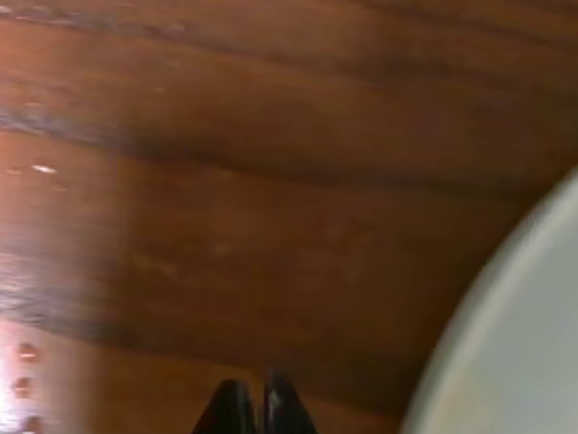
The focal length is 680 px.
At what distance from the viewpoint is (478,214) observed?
11.4 centimetres

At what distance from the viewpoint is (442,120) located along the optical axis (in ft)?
0.36

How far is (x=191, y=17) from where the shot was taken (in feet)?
0.33

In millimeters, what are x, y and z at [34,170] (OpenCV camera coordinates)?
(-38, -7, 100)

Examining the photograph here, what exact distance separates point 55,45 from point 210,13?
2.4 cm

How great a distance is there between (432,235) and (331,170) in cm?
2.0

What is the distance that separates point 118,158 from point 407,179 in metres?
0.05

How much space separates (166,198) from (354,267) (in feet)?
0.11

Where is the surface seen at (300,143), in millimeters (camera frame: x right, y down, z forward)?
(2, -12, 107)

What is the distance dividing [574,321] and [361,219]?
3.9cm

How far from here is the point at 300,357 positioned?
111 millimetres

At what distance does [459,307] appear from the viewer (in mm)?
115

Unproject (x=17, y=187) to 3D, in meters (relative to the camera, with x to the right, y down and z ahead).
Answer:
(-0.041, -0.004, 0.099)

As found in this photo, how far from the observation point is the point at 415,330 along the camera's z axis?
4.50 inches

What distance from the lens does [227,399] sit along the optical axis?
0.280 feet

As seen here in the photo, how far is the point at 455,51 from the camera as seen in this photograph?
110mm

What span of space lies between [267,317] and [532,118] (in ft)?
0.18

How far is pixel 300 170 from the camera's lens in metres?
0.11
